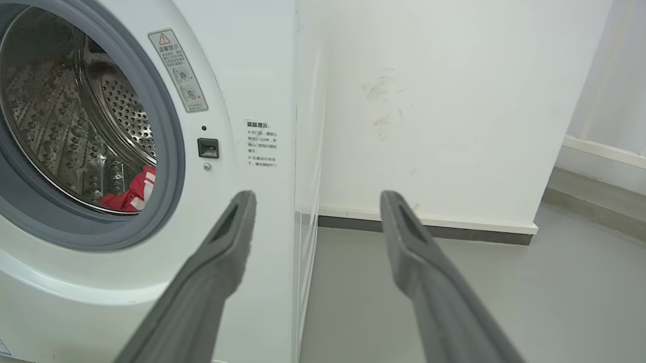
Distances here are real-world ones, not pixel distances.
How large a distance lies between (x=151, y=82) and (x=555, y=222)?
4.383 ft

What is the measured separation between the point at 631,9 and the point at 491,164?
803mm

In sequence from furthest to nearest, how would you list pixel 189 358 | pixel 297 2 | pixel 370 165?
1. pixel 370 165
2. pixel 297 2
3. pixel 189 358

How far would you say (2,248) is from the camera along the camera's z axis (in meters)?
0.436

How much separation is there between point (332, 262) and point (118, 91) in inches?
27.55

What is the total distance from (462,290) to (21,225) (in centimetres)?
57.4

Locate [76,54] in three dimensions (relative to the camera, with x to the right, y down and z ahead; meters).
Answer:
(-0.553, -0.287, 0.667)

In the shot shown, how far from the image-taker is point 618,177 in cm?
125.6

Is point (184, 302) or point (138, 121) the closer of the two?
point (184, 302)

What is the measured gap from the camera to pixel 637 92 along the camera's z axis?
1128 millimetres

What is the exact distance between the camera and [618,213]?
109.9 cm

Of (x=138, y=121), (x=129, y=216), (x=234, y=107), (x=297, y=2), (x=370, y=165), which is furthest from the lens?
(x=370, y=165)

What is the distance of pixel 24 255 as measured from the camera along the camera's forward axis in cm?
43.9

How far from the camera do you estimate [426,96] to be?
33.82 inches

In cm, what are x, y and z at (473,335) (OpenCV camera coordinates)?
(3.1, 3.1, 6.4)

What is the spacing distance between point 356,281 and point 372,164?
1.130 feet

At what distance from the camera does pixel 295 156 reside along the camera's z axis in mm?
320

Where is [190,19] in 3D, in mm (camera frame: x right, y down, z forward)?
(-117, -143, 270)

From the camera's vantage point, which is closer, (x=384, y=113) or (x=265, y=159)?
(x=265, y=159)

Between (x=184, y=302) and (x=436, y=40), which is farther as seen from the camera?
(x=436, y=40)

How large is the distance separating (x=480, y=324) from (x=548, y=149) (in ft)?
3.345

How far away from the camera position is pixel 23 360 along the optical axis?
0.546m

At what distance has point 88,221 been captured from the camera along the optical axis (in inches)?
18.01
